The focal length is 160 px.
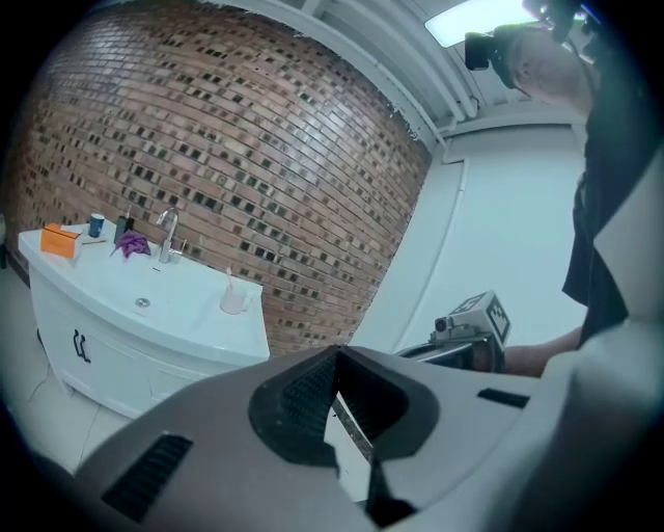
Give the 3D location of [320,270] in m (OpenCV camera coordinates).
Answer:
(-0.091, 0.018, 0.971)

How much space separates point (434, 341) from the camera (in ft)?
0.652

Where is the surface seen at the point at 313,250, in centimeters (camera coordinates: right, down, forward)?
(-12.4, -10.1, 92.0)

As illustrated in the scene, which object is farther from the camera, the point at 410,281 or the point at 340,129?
the point at 410,281

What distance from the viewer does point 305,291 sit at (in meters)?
0.961

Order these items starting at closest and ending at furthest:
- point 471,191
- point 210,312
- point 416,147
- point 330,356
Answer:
point 330,356, point 210,312, point 471,191, point 416,147

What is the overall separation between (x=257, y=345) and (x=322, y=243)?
0.657 meters

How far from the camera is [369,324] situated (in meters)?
1.191

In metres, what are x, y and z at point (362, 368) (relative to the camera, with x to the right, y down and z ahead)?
(0.016, 0.057, 0.080)

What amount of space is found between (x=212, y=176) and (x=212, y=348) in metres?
0.745

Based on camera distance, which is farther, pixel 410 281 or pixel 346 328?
pixel 346 328

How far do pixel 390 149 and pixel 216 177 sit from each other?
116.3cm

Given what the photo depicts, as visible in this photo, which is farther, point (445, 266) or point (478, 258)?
point (445, 266)

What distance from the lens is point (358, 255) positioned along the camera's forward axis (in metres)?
1.079

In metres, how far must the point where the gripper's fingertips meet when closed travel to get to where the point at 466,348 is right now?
0.155

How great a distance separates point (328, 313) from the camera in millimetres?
1087

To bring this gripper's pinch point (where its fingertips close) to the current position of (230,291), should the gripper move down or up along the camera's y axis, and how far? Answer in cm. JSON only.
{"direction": "down", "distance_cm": 3.5}

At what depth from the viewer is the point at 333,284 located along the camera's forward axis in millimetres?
1044

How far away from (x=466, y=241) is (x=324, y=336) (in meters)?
1.186

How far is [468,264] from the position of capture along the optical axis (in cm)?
77.5

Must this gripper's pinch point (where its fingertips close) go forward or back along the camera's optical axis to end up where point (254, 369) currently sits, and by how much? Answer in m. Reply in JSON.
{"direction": "back", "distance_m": 0.040}

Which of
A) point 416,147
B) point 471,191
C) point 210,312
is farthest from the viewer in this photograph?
point 416,147

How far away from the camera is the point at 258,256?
2.562 feet

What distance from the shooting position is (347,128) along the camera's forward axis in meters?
0.798

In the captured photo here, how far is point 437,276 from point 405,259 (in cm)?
30.2

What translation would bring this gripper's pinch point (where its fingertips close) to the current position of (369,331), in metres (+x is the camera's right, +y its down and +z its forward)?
(0.269, 0.452, 1.056)

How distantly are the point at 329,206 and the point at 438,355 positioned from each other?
0.893 m
